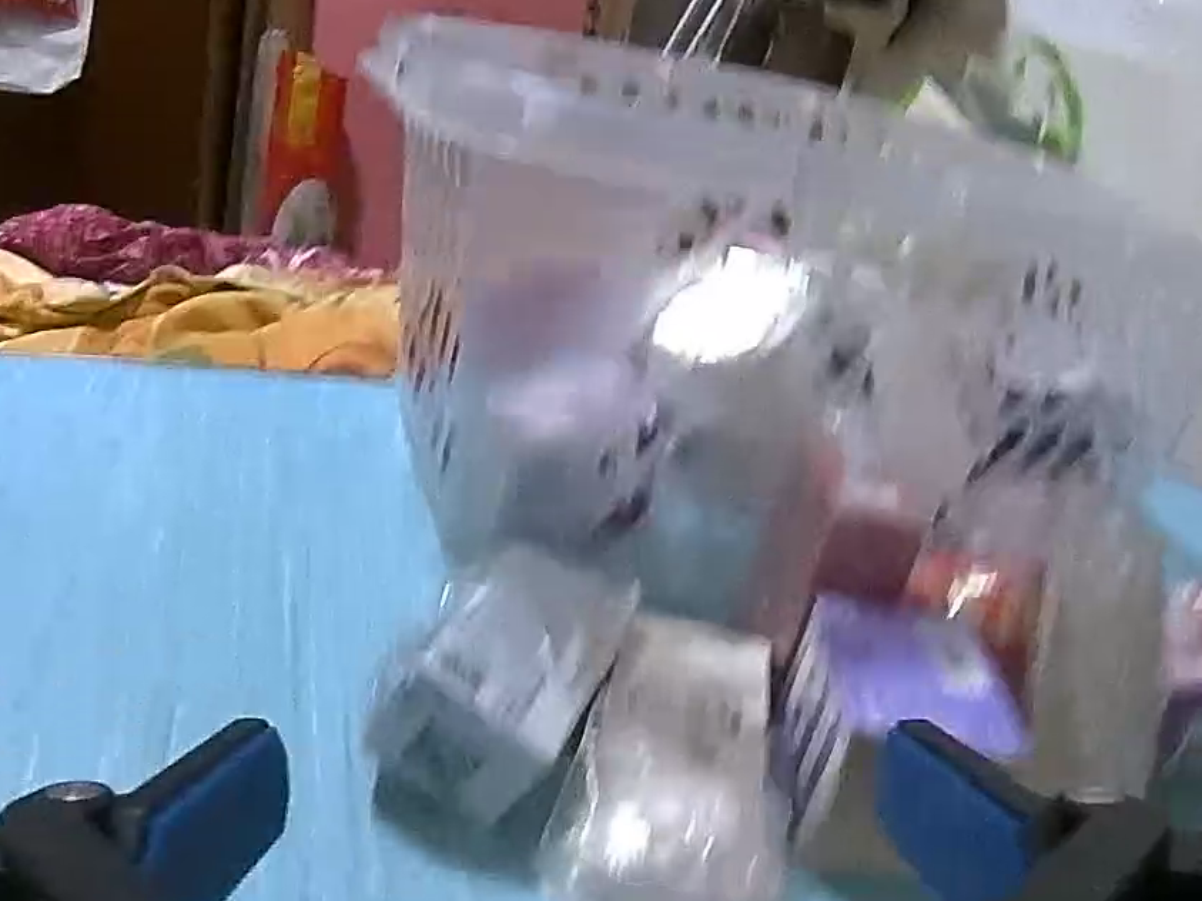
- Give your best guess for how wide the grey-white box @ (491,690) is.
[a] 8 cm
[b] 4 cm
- [b]
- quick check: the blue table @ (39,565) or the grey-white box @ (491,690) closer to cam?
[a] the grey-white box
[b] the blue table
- [a]
